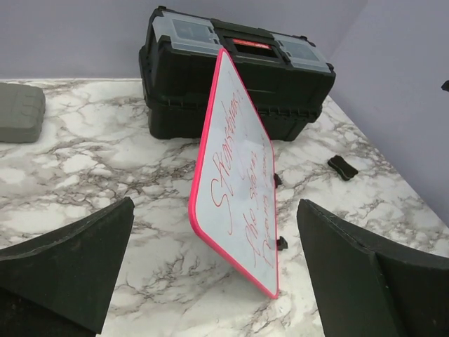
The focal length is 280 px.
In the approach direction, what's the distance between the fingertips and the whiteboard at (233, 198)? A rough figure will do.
126 millimetres
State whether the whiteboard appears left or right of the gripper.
right
